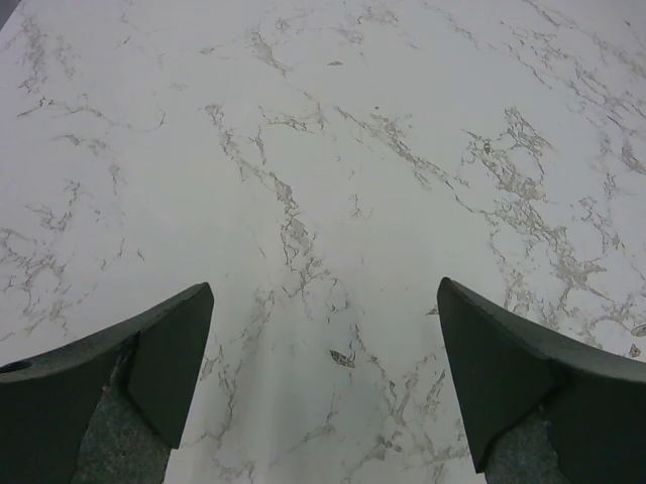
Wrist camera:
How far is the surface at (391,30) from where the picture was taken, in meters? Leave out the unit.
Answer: 0.365
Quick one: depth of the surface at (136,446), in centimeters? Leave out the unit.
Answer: 9.1
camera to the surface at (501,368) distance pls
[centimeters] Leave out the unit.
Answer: 9.7
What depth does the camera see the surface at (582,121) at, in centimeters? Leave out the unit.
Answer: 31.6
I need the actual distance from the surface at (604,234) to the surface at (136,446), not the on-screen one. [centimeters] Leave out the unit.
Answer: 29.0
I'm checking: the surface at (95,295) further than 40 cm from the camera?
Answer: No
